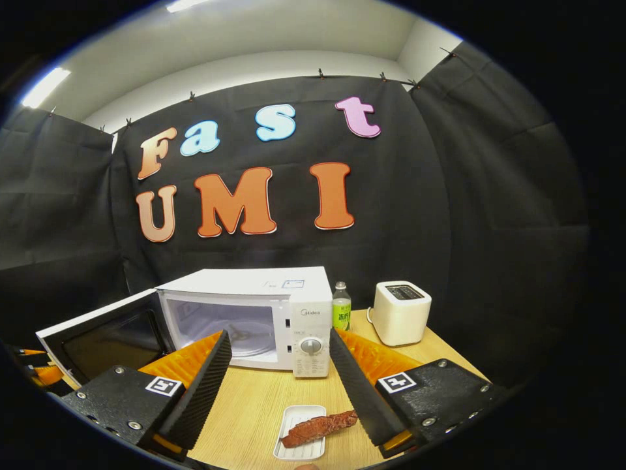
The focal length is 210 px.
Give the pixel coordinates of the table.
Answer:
(255, 411)

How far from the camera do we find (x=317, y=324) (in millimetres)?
360

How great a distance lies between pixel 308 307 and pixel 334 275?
506 millimetres

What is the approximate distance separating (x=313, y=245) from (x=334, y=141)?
0.524 metres

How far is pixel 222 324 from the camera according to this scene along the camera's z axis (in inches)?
23.32

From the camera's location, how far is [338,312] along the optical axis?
57.2cm

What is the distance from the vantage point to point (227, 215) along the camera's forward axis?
84.1 centimetres

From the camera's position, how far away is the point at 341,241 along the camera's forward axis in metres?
0.850

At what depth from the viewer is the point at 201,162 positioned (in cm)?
81.7

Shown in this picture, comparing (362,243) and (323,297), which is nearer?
(323,297)

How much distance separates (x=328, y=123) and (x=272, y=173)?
378 mm

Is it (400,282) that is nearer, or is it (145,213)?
(400,282)

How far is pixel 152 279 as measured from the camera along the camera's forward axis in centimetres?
80.2

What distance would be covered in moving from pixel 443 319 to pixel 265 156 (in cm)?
120.1

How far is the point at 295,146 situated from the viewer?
83.7 cm

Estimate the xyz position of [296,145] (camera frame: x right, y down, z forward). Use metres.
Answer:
(-0.059, -0.444, 0.837)

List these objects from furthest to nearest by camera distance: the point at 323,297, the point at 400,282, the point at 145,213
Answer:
the point at 145,213
the point at 400,282
the point at 323,297

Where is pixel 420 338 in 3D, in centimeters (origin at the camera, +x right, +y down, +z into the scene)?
(32.0, 32.1, 47.0)
